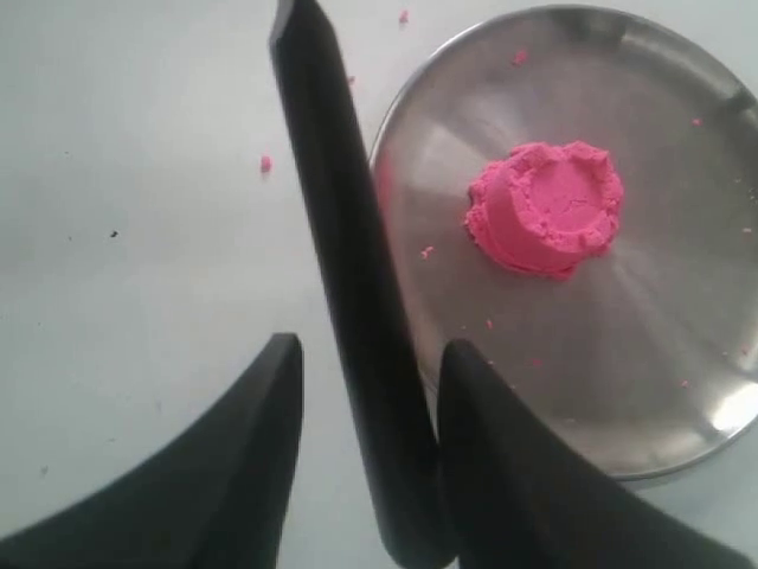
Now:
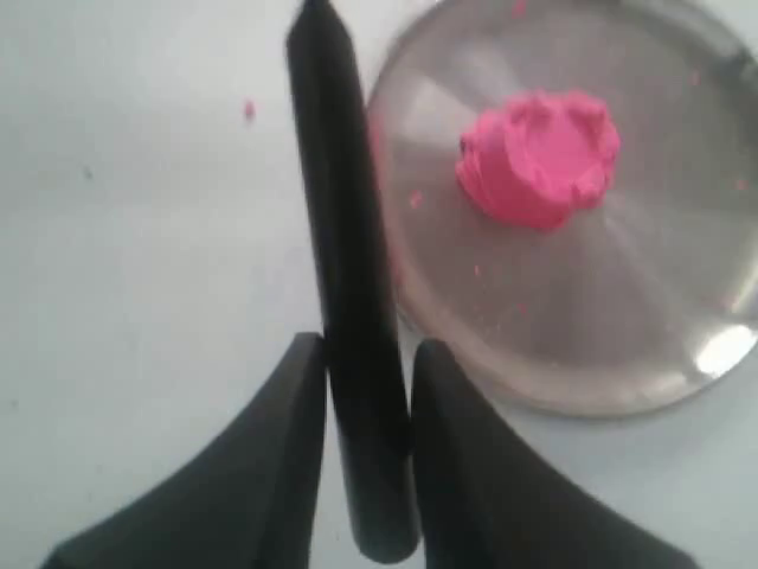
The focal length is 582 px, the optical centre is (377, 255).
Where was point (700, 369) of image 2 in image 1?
[715, 427]
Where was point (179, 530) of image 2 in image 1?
on the gripper
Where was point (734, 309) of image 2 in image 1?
[748, 363]
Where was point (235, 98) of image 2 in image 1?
[249, 155]
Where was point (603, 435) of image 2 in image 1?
hidden
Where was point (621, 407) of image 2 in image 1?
[637, 467]
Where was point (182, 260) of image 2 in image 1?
[196, 313]
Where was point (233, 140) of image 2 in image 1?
[249, 195]
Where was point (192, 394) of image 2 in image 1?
hidden
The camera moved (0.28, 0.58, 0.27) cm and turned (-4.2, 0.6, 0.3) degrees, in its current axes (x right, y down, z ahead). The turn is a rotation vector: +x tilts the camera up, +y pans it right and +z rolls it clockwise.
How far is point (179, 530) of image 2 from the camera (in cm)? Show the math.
Match in image 1: it moves with the camera, so can't triangulate
Estimated depth ~ 5.9 cm
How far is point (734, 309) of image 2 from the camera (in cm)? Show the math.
Match in image 1: (748, 363)
Lens distortion: small
Without the rotation = (748, 363) rotated by (4.2, -0.6, -0.3) degrees = (736, 317)
Disparity in y = 317 - 309 = 8 px, too small to triangulate
Estimated depth ~ 32.7 cm
